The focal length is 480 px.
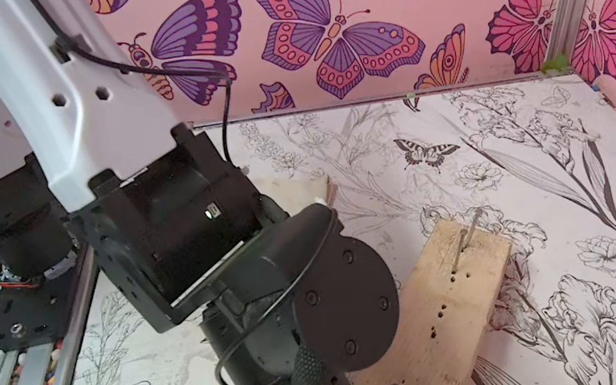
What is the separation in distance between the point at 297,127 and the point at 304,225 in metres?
0.517

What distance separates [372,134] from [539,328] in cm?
35.6

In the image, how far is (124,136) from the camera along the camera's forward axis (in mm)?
254

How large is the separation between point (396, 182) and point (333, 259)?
0.404 m

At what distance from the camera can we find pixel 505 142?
64.6 cm

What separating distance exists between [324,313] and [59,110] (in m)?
0.148

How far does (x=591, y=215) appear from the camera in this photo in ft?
1.708

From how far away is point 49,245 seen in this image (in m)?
0.530

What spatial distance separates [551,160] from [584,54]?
0.294 meters

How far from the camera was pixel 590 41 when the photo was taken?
2.493 feet

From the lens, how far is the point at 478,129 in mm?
673

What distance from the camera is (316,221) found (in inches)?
8.70

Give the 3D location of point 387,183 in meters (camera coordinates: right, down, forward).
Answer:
(0.105, -0.010, 0.609)

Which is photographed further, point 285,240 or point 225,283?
point 225,283

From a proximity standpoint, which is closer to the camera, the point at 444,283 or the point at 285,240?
the point at 285,240

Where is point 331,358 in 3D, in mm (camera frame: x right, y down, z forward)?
(11, 67, 204)

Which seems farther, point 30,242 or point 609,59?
point 609,59

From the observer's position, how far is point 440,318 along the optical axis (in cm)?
40.2

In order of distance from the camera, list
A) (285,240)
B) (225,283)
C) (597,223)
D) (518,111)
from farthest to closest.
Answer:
1. (518,111)
2. (597,223)
3. (225,283)
4. (285,240)

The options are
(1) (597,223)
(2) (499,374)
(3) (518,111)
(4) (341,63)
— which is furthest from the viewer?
(4) (341,63)

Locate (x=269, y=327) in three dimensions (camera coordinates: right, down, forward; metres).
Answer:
(-0.016, 0.059, 0.226)

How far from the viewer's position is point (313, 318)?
20.6cm

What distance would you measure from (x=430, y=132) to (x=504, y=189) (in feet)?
0.491
